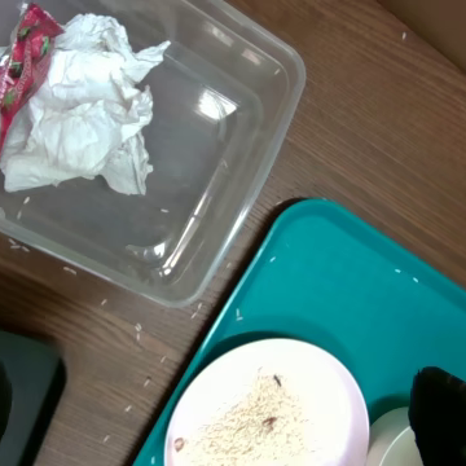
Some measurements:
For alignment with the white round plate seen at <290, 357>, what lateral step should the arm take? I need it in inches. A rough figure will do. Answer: right 3 in
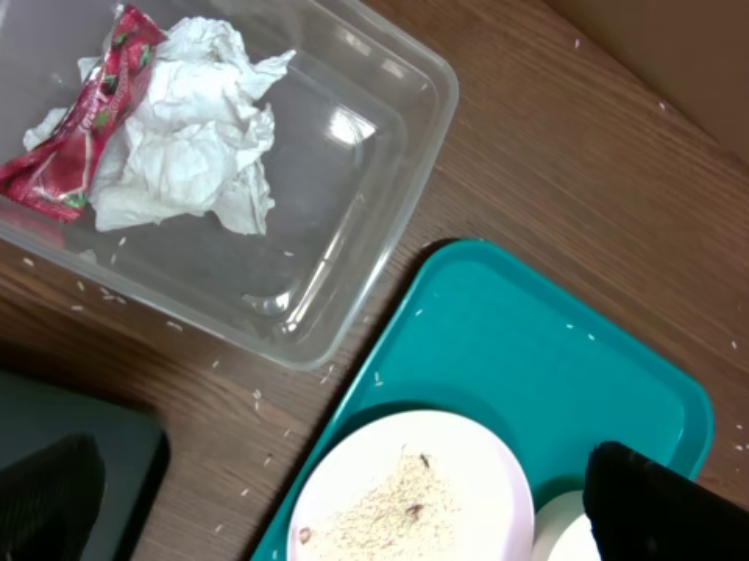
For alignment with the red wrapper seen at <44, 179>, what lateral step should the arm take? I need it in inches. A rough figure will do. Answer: left 7 in
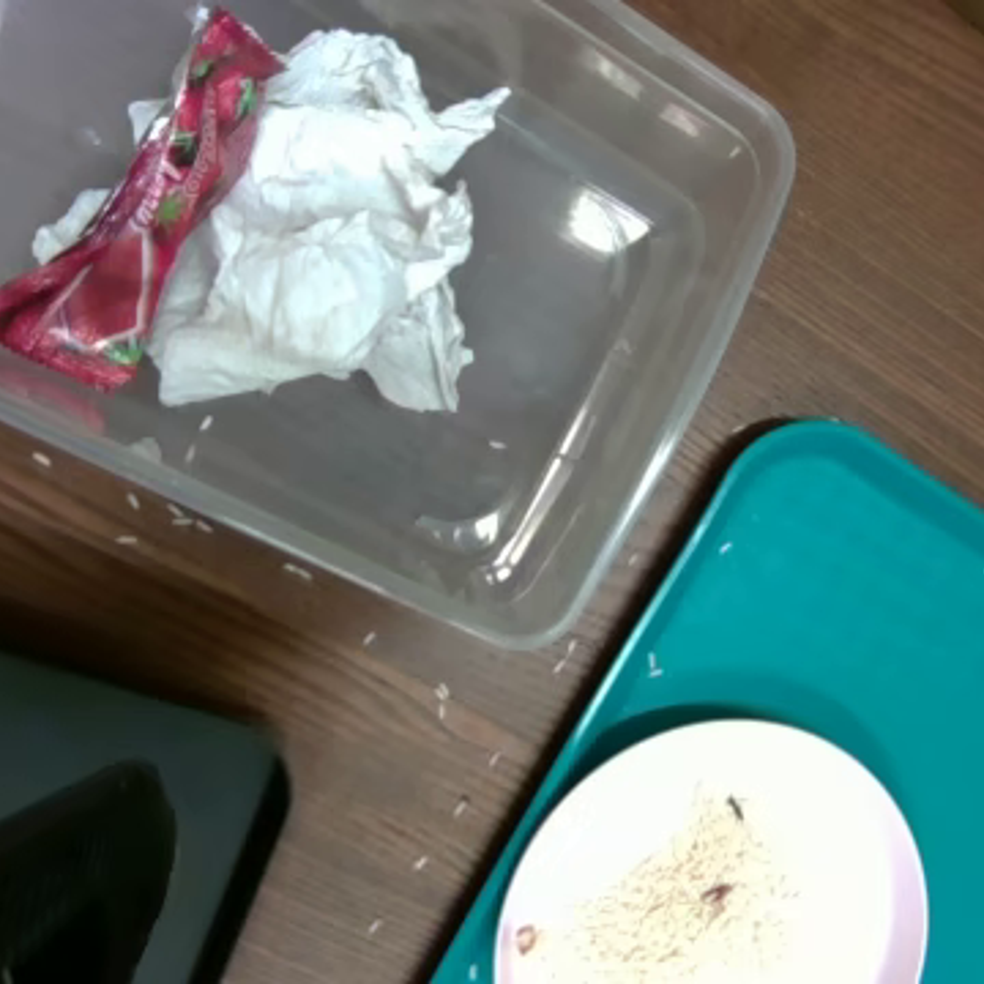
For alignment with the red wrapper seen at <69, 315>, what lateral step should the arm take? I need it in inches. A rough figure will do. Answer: left 7 in
